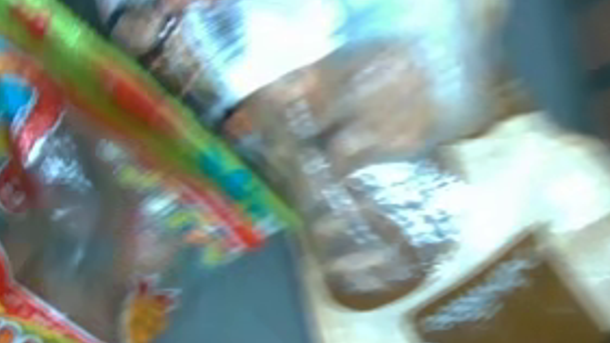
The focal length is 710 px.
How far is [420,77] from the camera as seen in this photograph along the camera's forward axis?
0.931 ft

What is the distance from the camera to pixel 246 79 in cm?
26.9

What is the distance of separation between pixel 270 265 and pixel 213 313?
0.099 feet

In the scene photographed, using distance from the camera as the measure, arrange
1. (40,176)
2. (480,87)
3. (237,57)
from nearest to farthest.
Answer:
(40,176), (237,57), (480,87)

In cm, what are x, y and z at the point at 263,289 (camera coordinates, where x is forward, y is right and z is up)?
(29.4, -1.6, -4.9)

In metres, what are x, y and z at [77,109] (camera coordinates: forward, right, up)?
(0.239, -0.071, 0.019)

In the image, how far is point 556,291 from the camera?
282 millimetres

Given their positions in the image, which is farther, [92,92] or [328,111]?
[328,111]

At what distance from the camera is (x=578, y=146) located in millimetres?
291

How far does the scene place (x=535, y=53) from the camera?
1.013 feet

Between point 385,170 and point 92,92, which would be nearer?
point 92,92

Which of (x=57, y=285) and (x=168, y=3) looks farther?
(x=168, y=3)

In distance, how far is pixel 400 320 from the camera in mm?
282

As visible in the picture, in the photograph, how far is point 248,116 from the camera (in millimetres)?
270

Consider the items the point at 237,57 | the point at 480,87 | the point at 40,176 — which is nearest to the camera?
the point at 40,176

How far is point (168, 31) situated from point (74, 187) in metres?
0.07

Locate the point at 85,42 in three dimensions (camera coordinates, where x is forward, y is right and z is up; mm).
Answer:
(245, -70, 41)

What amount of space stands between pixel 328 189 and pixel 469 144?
0.202ft

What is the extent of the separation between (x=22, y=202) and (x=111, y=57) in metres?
0.06

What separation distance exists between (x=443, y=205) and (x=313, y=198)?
0.173 feet

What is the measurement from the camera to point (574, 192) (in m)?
0.28

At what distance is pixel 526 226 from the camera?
283 millimetres

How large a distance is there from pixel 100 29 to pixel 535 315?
20.4cm
